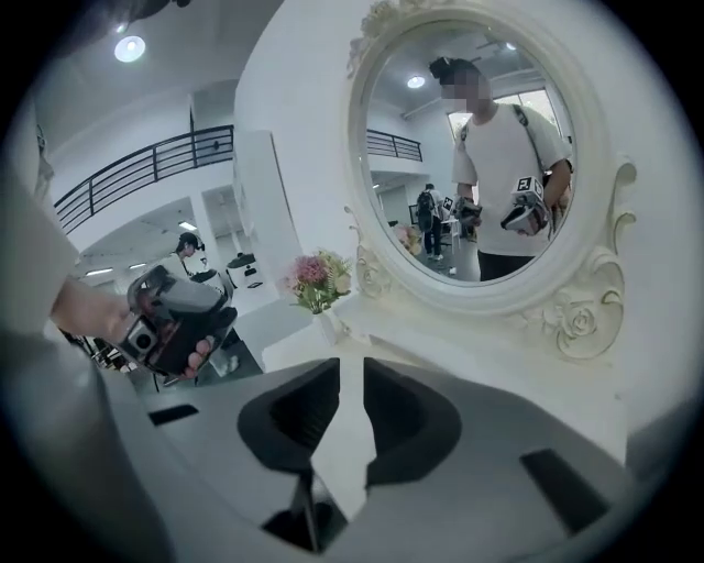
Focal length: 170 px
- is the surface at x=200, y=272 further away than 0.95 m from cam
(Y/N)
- Y
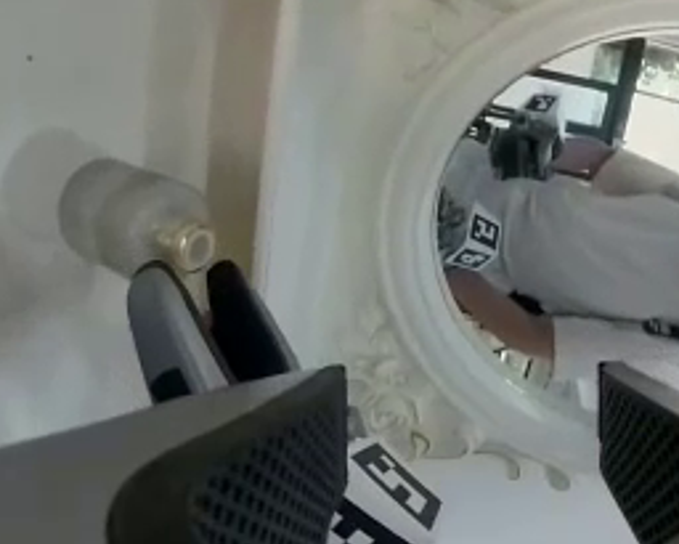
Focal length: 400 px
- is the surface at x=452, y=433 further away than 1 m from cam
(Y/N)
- N
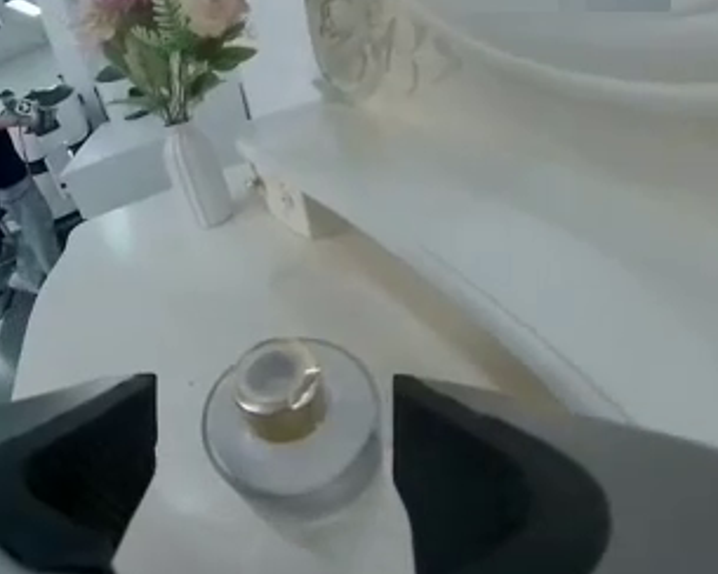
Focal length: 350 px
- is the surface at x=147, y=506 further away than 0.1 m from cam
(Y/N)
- Y
